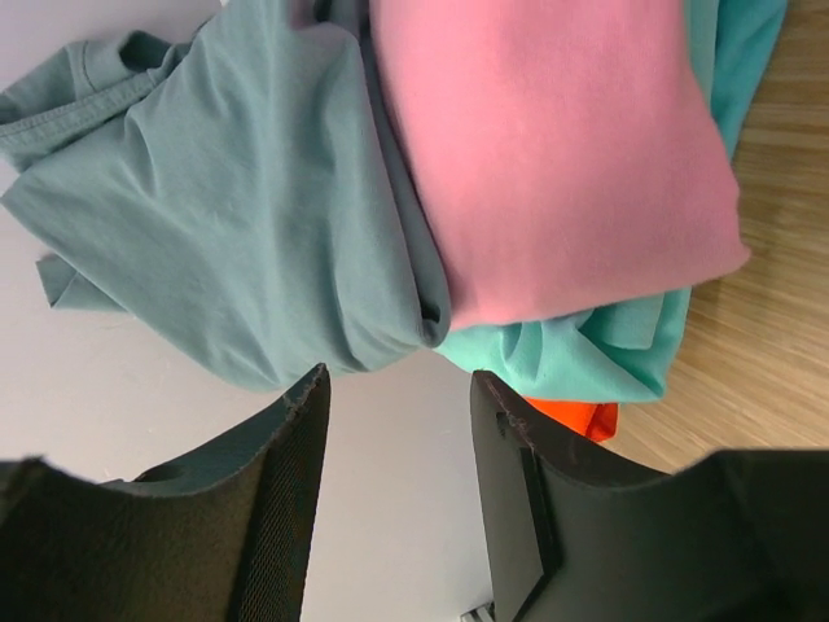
If the pink t-shirt at <565, 152> were pushed a little toward the left edge of the frame, would it get farther from the centre?
=> no
If each half of the frame held a separate inventory, which half's inventory, right or left, would contain the pink t-shirt at <565, 152>?
=> right
If a hand at the photo's centre retreats from the cloth at <214, 184>, does it go left or right?
=> right
Suppose the cloth at <214, 184> gets nudged to the left in the picture; would it end up more centred?
=> no
